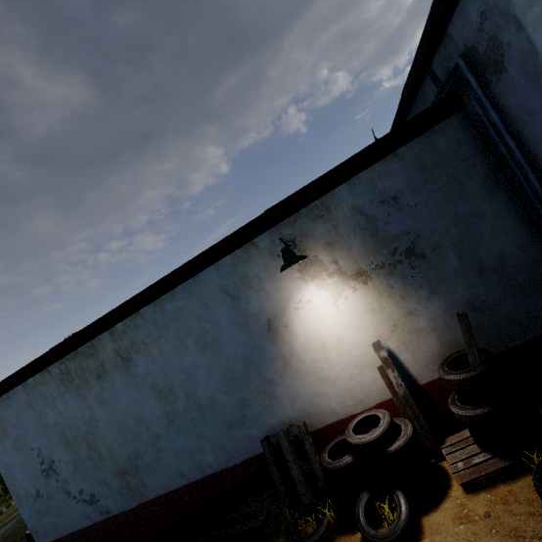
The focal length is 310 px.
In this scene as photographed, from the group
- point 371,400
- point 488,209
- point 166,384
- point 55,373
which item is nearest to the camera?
point 488,209

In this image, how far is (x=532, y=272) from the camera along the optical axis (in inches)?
160

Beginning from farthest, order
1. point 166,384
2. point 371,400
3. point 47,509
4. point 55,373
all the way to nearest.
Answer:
point 47,509 → point 55,373 → point 166,384 → point 371,400

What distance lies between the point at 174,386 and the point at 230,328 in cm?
157

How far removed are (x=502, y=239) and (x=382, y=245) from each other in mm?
1560

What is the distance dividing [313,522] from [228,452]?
183cm

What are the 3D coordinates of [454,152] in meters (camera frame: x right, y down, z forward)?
(2.52, -1.63, 4.16)

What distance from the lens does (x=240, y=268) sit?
16.9 ft

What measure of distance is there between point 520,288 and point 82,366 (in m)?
7.48

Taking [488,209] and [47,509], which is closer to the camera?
[488,209]

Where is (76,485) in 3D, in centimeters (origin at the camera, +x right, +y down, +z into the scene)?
(-389, 431, 656)

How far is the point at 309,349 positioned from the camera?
4995 mm

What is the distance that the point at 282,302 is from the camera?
5.03 m

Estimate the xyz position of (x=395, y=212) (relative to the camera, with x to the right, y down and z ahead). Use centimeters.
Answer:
(181, -84, 444)

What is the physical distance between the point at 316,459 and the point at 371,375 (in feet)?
4.90

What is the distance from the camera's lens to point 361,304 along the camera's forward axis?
15.4 feet

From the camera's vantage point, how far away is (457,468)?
3.82 metres

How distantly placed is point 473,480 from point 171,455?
15.8ft

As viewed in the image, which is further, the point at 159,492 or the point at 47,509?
the point at 47,509

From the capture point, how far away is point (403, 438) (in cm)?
389

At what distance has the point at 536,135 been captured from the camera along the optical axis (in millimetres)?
3100

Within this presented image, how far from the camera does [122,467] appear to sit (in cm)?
621

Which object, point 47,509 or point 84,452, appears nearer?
point 84,452
